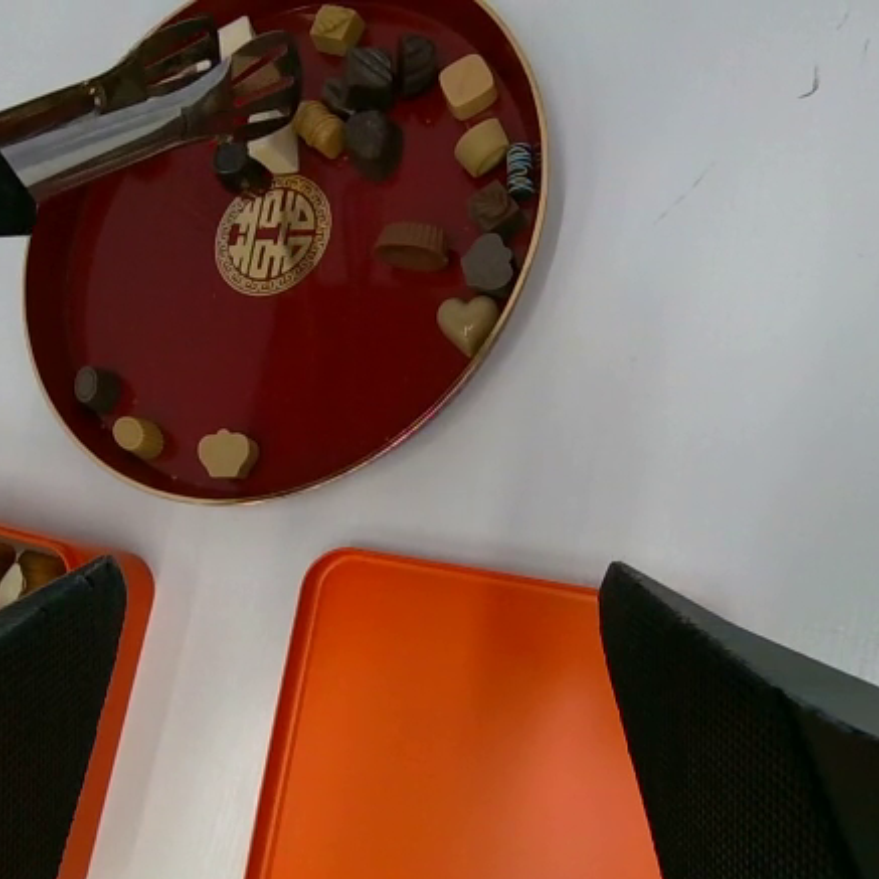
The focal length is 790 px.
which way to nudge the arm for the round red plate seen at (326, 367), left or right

left

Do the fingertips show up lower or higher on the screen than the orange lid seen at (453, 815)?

higher

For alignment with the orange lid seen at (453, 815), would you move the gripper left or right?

right

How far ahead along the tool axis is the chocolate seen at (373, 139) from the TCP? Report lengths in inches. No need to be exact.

12 inches

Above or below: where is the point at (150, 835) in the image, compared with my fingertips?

below

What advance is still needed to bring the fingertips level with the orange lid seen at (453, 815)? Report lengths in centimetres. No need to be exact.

2 centimetres

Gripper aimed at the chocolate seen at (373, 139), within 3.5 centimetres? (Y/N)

N

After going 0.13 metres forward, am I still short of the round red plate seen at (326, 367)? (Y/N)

Y

